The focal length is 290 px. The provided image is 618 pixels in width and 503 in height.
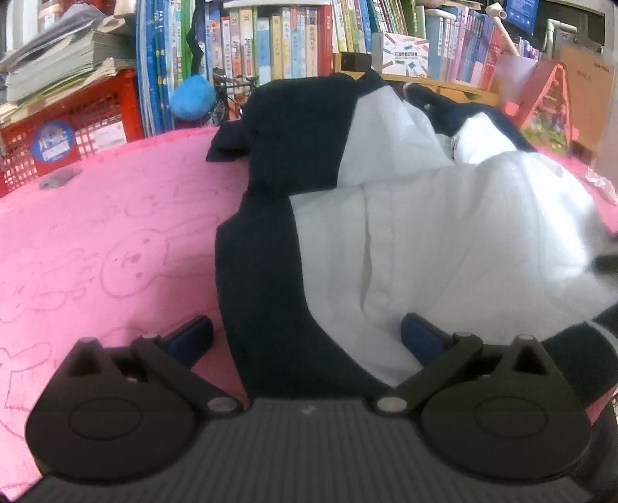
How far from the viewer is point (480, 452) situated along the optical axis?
1.56 inches

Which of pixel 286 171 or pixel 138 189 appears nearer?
pixel 286 171

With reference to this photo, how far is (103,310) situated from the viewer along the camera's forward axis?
0.500 ft

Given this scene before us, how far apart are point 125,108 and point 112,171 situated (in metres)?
0.121

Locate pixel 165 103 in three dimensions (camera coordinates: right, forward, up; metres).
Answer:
(-0.237, 0.394, 0.246)

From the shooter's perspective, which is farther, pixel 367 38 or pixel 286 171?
pixel 367 38

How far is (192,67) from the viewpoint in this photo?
381 millimetres

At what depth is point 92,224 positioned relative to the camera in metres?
0.229

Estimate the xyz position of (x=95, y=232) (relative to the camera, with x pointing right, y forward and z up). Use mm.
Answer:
(-198, 217, 18)

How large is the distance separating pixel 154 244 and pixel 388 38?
552mm

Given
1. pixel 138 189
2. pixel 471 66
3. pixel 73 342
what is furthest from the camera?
pixel 471 66

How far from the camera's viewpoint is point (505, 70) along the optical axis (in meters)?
0.507

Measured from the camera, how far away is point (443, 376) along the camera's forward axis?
0.222 feet

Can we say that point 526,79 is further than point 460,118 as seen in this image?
Yes

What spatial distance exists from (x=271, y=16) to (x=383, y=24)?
250 millimetres

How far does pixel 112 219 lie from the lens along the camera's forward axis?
9.23 inches

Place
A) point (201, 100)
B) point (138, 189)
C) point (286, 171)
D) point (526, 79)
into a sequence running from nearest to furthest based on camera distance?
point (286, 171) < point (138, 189) < point (201, 100) < point (526, 79)

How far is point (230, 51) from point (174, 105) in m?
0.142

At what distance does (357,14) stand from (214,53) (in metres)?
0.303

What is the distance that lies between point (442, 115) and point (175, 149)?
36.6 cm

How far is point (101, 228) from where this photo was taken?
0.730 feet

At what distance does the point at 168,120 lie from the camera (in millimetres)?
411

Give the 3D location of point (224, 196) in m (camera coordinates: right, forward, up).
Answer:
(-0.078, 0.260, 0.051)
